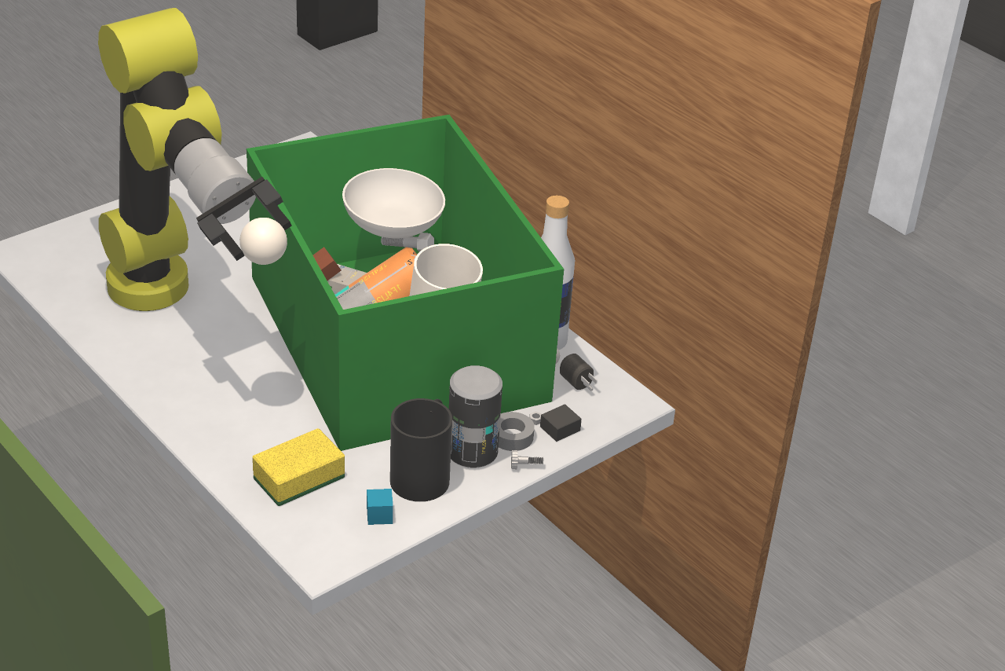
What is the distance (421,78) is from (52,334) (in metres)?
2.159

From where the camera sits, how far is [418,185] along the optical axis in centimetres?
242.6

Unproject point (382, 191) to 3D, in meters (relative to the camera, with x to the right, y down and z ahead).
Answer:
(-0.169, -0.203, 2.428)

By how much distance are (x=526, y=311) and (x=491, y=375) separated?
0.326ft

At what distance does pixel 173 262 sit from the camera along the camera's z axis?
8.099ft

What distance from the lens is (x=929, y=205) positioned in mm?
4068

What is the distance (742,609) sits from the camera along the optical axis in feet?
9.136

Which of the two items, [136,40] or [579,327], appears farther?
[579,327]

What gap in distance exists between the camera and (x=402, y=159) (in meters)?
2.477

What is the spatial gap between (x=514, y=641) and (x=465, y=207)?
843 millimetres

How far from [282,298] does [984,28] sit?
2913mm

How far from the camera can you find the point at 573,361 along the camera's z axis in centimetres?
233.5

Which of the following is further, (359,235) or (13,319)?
(13,319)

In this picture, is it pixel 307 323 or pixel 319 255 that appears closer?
pixel 307 323

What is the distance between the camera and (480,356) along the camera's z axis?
2.220 m

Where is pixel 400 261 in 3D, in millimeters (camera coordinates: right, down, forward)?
(-138, -101, 2344)

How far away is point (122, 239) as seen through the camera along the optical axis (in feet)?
7.731
